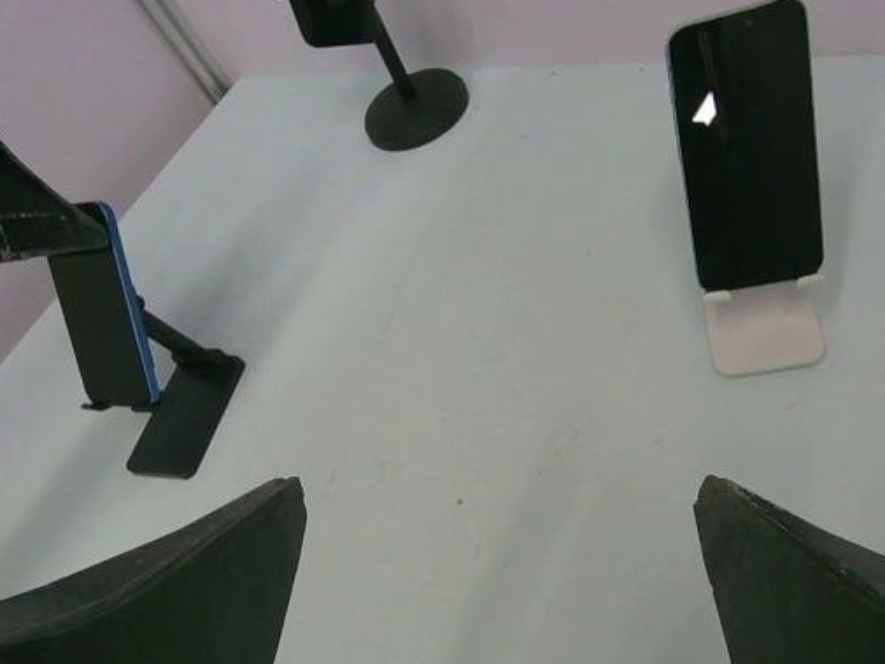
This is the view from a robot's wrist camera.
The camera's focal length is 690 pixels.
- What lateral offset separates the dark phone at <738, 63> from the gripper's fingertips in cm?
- right: 12.2 cm
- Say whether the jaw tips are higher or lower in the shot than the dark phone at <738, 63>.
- lower
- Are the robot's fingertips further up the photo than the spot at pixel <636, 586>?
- yes
